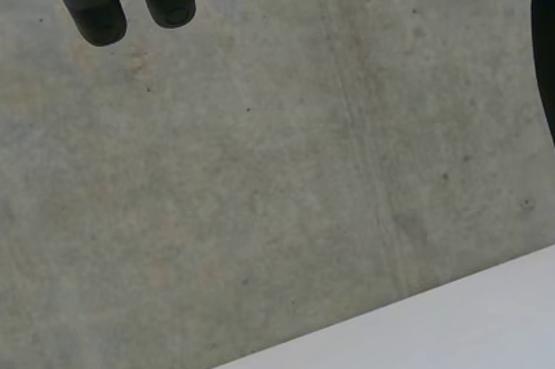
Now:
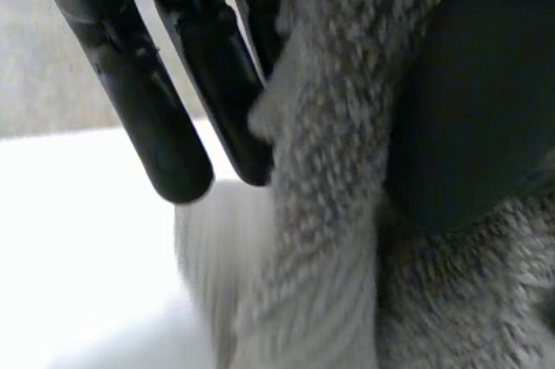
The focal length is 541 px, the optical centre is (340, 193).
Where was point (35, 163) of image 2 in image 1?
out of view
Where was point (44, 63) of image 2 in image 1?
[118, 344]
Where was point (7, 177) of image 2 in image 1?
out of view
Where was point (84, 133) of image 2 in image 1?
out of view
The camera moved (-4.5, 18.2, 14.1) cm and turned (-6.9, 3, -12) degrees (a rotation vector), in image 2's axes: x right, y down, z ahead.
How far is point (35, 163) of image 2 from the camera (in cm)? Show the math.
In image 1: out of view, so can't triangulate
Depth by eye ~ 45.4 cm
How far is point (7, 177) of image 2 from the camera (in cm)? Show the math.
In image 1: out of view, so can't triangulate
Depth by eye ~ 41.3 cm
